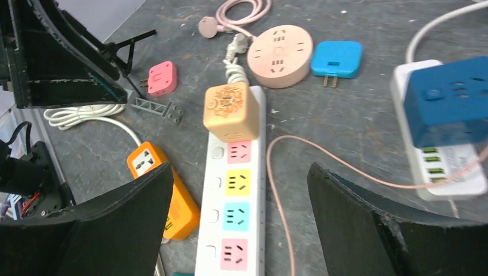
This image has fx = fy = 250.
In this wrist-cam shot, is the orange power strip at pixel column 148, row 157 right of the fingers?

No

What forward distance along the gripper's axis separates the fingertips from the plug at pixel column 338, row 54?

9.1 inches

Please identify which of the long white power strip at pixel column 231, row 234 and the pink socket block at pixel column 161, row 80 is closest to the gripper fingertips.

The long white power strip

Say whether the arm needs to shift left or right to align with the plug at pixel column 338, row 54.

Right

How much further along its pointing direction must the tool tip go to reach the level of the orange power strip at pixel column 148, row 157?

5.4 inches

